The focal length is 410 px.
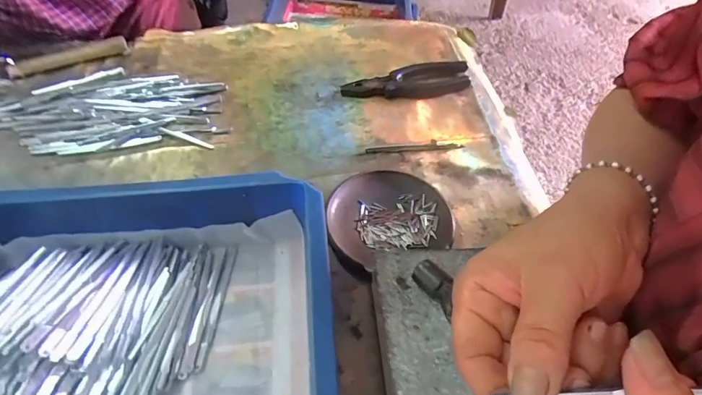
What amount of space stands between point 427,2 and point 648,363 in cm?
202.8

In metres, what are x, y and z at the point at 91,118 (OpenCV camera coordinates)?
(-0.296, -0.090, 0.463)

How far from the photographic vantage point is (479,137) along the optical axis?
45.0 cm

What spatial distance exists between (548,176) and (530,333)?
1.117 metres

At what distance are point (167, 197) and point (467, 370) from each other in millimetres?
243

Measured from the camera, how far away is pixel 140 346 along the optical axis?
0.905ft

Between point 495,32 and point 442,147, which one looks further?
point 495,32

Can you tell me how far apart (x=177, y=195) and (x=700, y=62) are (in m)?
0.350

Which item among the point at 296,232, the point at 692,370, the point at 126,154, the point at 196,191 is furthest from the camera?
the point at 126,154

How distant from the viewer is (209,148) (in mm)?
442

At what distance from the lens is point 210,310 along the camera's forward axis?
1.018 feet

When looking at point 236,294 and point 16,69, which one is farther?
point 16,69

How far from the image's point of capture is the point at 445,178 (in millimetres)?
413

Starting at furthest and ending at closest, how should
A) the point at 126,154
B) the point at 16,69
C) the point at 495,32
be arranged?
the point at 495,32, the point at 16,69, the point at 126,154

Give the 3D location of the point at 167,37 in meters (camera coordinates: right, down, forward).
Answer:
(-0.269, -0.234, 0.595)

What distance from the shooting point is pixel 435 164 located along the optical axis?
16.75 inches

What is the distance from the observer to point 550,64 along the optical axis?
1.506 metres

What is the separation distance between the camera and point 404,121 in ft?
1.546

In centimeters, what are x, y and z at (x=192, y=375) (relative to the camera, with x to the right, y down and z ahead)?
(-11.0, 12.3, 28.2)

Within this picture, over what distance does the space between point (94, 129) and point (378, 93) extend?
0.329 meters

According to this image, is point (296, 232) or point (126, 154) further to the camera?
point (126, 154)

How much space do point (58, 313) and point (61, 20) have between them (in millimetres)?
456

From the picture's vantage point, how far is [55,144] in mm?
445
